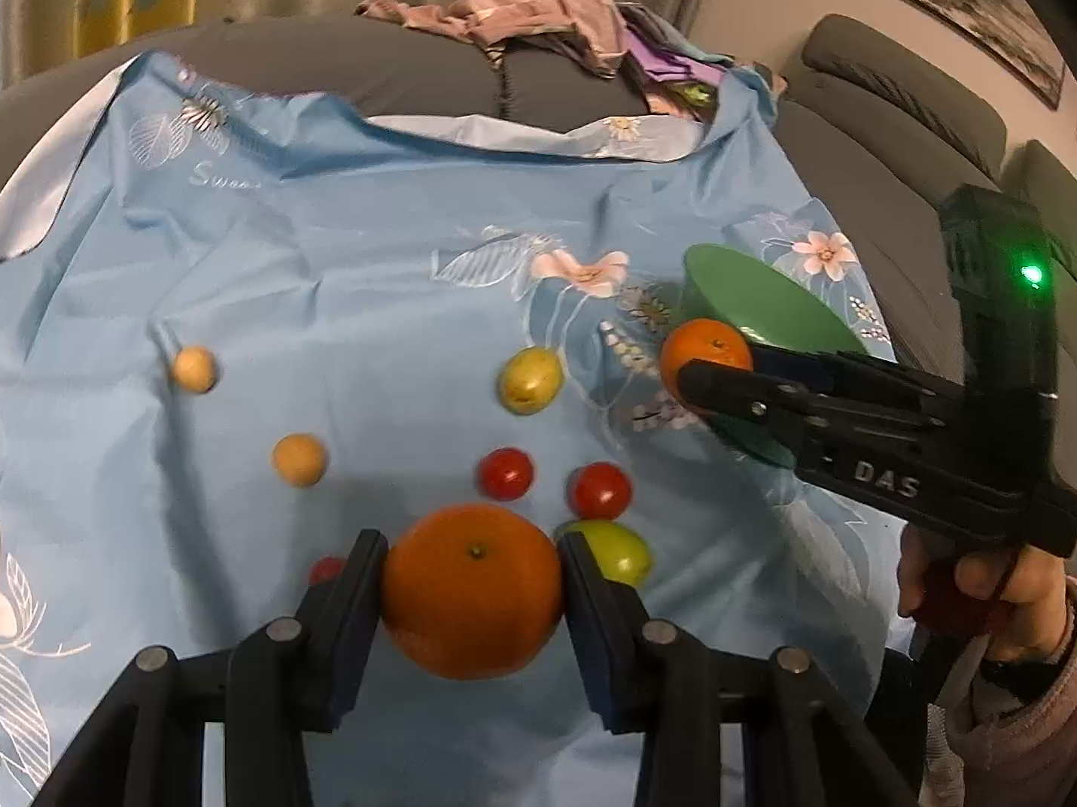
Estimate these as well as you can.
Query: Suppose you skip the large orange @ (470, 592) except when it is nearer the camera than the smaller orange @ (712, 341). Do you skip the large orange @ (470, 592)?
Result: No.
Query: From which side should air be blown at the green bowl @ (737, 289) to move it toward the photo's middle, right or left?
Result: Right.
Query: If the green fruit @ (620, 551) and the large orange @ (470, 592) were lined up directly in front of the lens without changing how far each is from it, which would stay fully visible, the large orange @ (470, 592) or the green fruit @ (620, 551)?
Result: The large orange.
Query: If you scatter-plot the objects' pixel coordinates on matplotlib's default y-up axes without inverting them, which of the green fruit @ (620, 551) or the smaller orange @ (712, 341) is plotted higher?
Result: The green fruit.
Query: If the picture stays fixed, which way must the frame move to put the smaller orange @ (712, 341) in the centre, left or right?
Result: Right.
